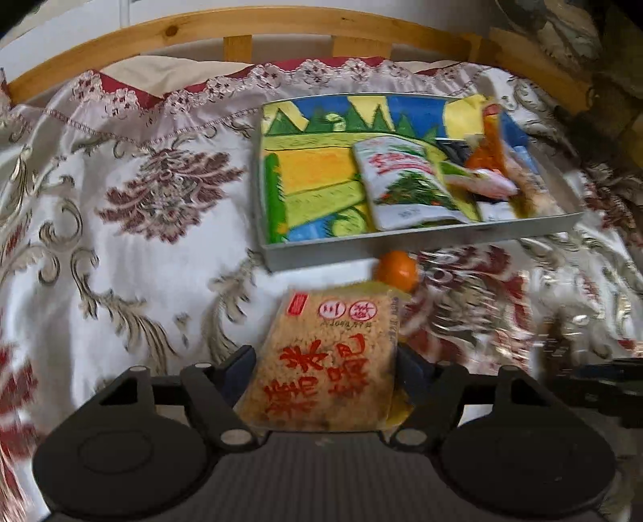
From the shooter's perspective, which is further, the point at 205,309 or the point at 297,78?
the point at 297,78

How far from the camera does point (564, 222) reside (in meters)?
0.242

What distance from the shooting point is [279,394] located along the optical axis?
131mm

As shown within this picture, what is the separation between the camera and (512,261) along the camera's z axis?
22.8 centimetres

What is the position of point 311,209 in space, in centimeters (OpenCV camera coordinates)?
(-1.2, -6.5, 27.6)

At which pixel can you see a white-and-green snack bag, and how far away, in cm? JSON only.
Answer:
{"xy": [405, 180], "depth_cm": 25.9}

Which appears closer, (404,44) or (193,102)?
(193,102)

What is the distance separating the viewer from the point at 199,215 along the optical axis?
25.7cm

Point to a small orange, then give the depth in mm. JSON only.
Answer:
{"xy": [396, 269], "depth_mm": 216}

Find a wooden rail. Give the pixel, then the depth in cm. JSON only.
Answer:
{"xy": [240, 28], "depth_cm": 33.6}

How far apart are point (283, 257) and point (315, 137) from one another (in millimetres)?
201

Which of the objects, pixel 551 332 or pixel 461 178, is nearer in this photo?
pixel 551 332

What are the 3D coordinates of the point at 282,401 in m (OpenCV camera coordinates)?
(-0.019, 0.057, 0.129)

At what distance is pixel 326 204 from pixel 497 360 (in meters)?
0.201

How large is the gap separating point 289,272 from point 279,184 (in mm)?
95

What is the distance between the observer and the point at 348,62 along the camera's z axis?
0.363m

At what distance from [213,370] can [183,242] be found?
0.170 m

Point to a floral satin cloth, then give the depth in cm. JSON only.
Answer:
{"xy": [140, 241], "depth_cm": 23.5}

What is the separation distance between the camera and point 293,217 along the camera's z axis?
0.887 feet

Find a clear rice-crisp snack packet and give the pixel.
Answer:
(333, 353)

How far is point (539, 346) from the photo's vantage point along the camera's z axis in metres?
0.181

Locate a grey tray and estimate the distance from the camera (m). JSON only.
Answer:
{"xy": [362, 248], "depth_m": 0.227}

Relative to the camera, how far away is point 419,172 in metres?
0.266
